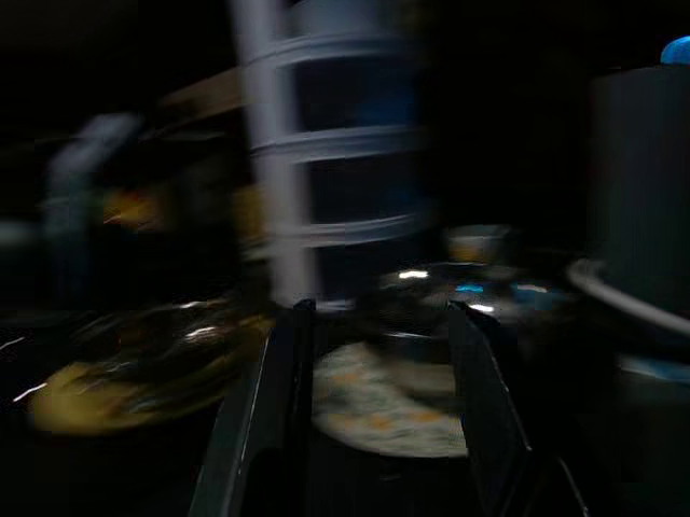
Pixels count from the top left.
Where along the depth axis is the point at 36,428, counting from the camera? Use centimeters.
Depth: 36.1 centimeters.

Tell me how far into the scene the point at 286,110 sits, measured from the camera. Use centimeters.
Around 50.2 centimeters.

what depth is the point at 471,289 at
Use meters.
The point at 471,289 sits about 0.380 meters away.

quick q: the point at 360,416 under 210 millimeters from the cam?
No.

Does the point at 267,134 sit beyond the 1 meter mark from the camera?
No.

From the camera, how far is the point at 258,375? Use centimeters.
I'd estimate 7.6 centimeters.

